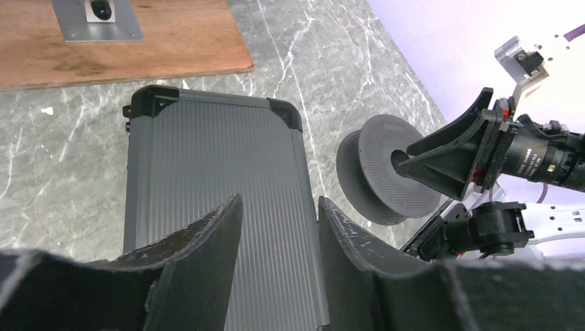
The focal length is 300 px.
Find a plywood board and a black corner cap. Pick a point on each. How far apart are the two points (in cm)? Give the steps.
Plywood board: pixel (192, 46), depth: about 48.5 cm
Black corner cap: pixel (283, 108), depth: about 40.1 cm
Gap in the image plane: about 19.3 cm
Depth gap = 48.5 - 40.1 = 8.4 cm
Total distance = sqrt(gap in the image plane^2 + depth gap^2) = sqrt(19.3^2 + 8.4^2) = 21.0 cm
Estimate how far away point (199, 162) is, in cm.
32.8
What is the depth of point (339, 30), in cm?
70.8
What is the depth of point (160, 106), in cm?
33.0
